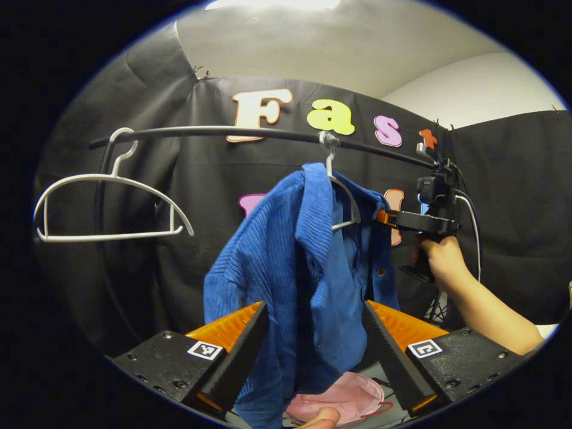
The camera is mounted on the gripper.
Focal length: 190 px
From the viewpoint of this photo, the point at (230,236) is 65.1 cm away.
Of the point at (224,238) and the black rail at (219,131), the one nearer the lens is the black rail at (219,131).
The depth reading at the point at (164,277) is 54.7 cm.
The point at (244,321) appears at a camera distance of 10.6 cm.
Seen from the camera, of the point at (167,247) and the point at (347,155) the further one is the point at (347,155).
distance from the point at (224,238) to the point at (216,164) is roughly 30.2 cm
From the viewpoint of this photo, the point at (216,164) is 64.6 cm away.
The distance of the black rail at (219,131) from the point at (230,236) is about 48.1 cm.
